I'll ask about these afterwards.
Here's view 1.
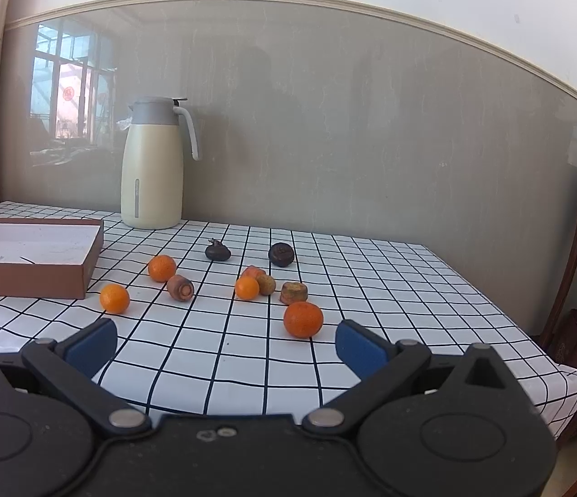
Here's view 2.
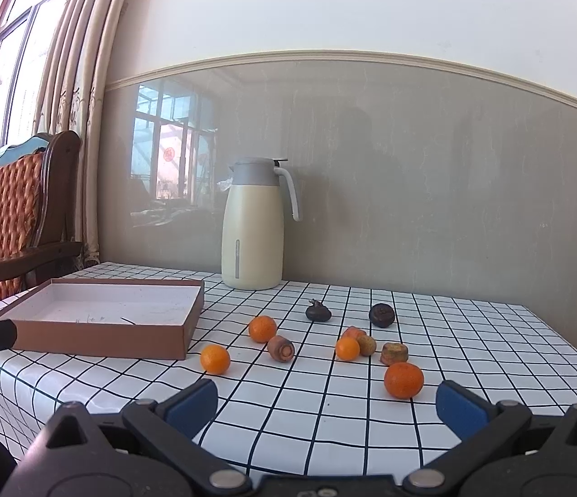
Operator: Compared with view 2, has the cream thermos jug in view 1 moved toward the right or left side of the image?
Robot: Left
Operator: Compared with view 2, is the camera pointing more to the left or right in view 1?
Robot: Right
